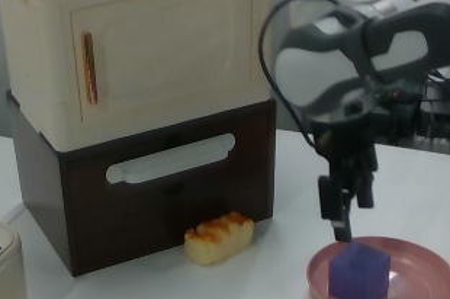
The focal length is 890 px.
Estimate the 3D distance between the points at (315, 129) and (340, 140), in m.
0.035
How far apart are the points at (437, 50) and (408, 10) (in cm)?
4.9
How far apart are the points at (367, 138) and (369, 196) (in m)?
0.129
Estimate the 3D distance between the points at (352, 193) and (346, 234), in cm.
5.5
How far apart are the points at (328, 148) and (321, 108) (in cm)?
16.5
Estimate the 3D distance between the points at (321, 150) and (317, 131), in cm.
2.5
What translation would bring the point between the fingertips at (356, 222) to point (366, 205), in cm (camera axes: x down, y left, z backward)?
-2.4, -2.2, -2.8
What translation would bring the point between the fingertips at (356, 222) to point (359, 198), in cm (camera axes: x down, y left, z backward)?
-3.4, -1.2, -2.8
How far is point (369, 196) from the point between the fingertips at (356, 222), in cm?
4.7
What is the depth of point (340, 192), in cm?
110.8
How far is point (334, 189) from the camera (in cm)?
110.7
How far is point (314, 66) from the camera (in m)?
0.932
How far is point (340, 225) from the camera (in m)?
1.147
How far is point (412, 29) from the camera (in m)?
0.819
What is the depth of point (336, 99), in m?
0.946
